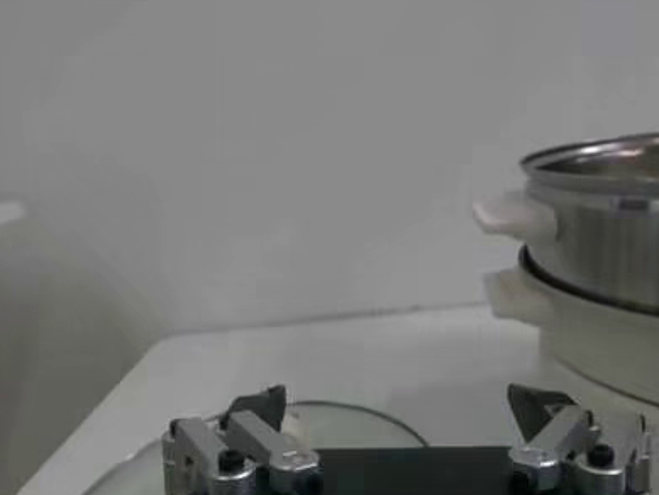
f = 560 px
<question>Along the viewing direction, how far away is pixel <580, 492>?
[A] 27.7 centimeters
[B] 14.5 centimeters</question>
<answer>[B] 14.5 centimeters</answer>
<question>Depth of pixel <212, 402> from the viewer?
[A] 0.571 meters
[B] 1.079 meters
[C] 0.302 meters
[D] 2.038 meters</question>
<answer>[A] 0.571 meters</answer>
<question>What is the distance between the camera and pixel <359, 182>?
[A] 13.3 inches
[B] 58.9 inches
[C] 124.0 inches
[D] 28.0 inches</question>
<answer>[D] 28.0 inches</answer>
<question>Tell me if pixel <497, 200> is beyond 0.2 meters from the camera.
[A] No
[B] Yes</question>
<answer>[B] Yes</answer>
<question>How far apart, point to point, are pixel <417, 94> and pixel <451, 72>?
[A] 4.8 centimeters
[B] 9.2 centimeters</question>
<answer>[A] 4.8 centimeters</answer>
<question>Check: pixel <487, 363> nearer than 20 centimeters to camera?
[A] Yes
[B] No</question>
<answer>[B] No</answer>
